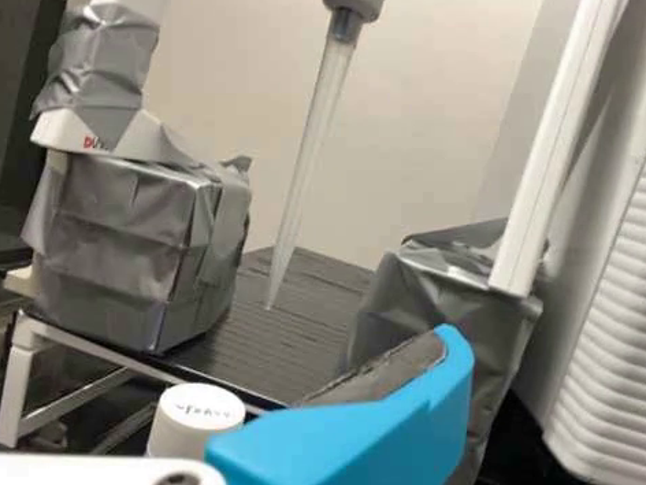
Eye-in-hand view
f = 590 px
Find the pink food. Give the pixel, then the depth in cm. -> I can't tell, because I don't see any pink food.
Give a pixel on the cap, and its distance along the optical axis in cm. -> column 197, row 419, 28.6 cm
